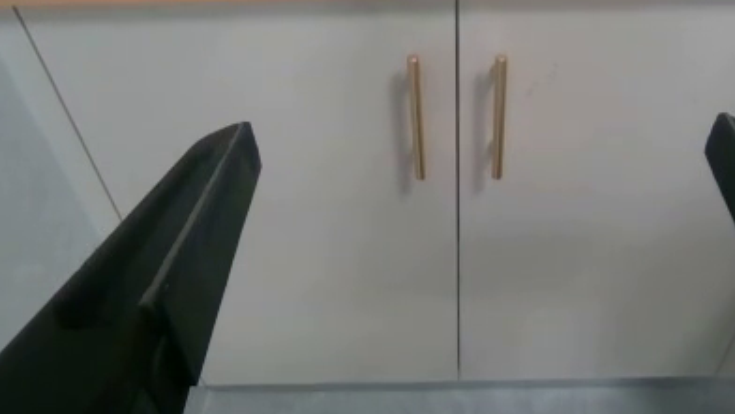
d(point (569, 133), point (642, 255)) (cm): 21.5
point (492, 373) vs point (396, 111) depth delta (cm): 32.0
point (587, 383) distance from lens (cm): 98.2
point (642, 255) depth (cm): 68.7
distance camera to point (569, 133) (cm): 57.3
point (554, 242) vs point (75, 334) closest: point (75, 334)
